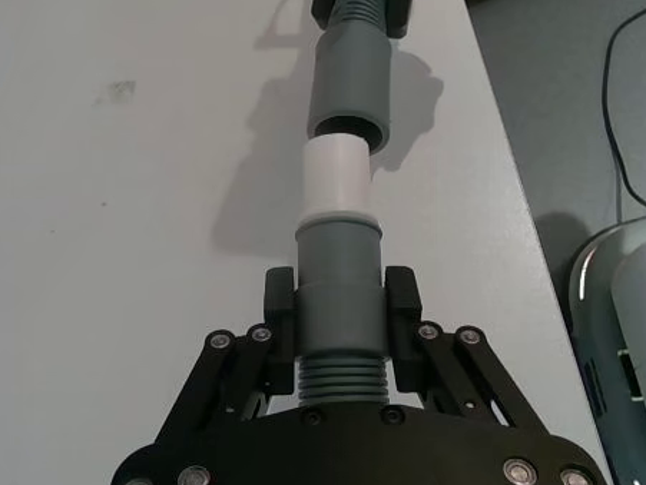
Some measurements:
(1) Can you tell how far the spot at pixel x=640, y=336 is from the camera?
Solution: around 61.1 cm
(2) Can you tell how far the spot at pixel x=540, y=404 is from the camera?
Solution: around 20.7 cm
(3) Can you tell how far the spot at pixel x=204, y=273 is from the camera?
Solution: around 25.1 cm
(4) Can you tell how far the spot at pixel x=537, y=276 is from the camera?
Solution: around 22.5 cm
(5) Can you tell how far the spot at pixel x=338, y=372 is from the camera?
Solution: around 15.2 cm
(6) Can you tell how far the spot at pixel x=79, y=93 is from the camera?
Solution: around 29.7 cm
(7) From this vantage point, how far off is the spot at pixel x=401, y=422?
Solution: around 12.2 cm
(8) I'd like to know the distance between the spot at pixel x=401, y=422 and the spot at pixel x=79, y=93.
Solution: around 25.8 cm
